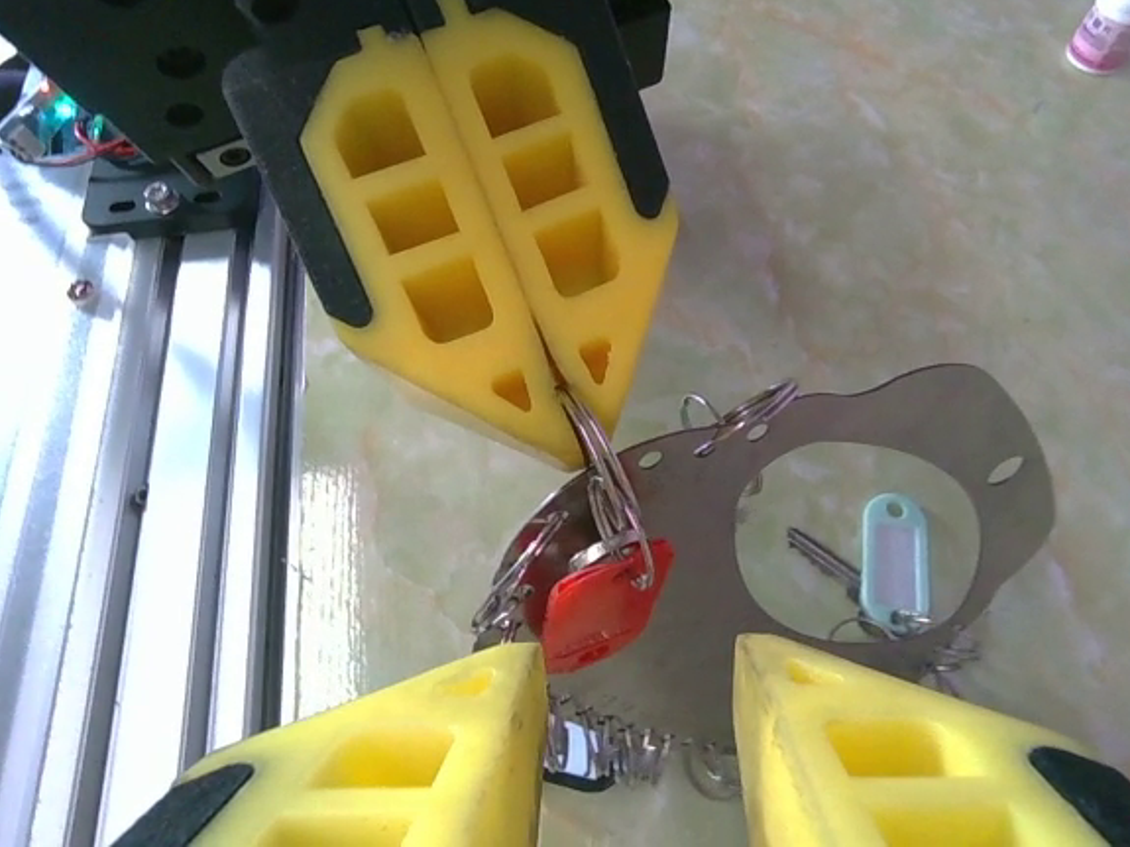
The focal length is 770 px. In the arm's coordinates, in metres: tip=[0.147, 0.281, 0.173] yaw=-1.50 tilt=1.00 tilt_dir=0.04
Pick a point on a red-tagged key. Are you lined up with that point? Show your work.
Red-tagged key: at (602, 604)
Spot straight below the gripper: (616, 783)
Gap right in the image ≈ -0.005 m
Gap up in the image ≈ 0.015 m
Image right, in the arm's axes = (cos(yaw), sin(yaw)) = (cos(-1.50), sin(-1.50)) = (0.071, -0.997)
Image up, in the arm's axes = (-sin(yaw), cos(yaw)) = (0.997, 0.071)
Move = gap right * image right + gap up * image up = -0.005 * (0.071, -0.997) + 0.015 * (0.997, 0.071) = (0.015, 0.006) m
Goal = tip + move = (0.147, 0.281) + (0.015, 0.006) = (0.162, 0.287) m
Length of the move = sqrt(0.015^2 + 0.006^2) = 0.016 m
Lined up (within 0.02 m)? 0.016 < 0.02, so yes
